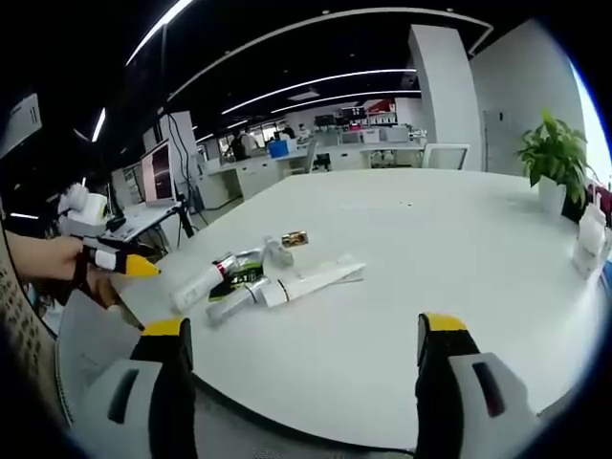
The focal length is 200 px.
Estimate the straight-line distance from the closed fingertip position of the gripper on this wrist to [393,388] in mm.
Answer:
148

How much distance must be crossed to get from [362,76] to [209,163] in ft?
14.520

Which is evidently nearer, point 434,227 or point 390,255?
point 390,255

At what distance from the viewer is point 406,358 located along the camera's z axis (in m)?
0.181

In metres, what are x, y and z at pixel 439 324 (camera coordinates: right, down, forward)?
(0.068, 0.048, 0.076)

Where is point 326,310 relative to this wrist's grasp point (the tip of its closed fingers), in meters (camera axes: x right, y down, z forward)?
(0.023, 0.066, 0.158)

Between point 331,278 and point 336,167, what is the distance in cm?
228.3

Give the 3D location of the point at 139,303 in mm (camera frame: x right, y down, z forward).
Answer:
(-406, 183, 349)

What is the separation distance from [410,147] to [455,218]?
2100 mm

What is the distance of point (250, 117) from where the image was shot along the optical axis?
17.079ft

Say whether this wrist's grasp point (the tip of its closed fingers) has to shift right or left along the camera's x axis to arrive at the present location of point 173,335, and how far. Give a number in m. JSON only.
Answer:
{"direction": "left", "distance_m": 0.071}

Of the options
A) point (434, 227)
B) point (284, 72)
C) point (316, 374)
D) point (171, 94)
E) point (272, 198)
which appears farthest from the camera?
point (284, 72)

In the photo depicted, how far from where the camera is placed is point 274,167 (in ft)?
9.041

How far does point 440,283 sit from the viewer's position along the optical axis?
270 millimetres

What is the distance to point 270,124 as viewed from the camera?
214.72 inches

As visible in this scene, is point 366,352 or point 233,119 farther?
point 233,119

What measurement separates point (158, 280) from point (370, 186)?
2.718 ft

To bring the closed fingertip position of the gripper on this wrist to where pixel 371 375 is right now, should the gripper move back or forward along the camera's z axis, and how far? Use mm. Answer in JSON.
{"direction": "forward", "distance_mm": 48}

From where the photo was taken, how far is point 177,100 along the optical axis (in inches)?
126.84

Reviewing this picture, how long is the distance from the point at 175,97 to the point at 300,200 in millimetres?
4515

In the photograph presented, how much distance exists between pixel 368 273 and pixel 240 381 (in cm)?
26.8

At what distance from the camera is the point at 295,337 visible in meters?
0.249

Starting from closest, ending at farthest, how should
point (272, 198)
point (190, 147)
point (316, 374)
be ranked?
1. point (316, 374)
2. point (272, 198)
3. point (190, 147)

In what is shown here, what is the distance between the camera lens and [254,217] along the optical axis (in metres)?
0.715

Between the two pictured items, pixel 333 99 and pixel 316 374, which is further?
pixel 333 99

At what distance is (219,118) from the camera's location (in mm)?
4747

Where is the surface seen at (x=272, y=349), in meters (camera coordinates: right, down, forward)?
(-0.043, 0.162, 0.235)
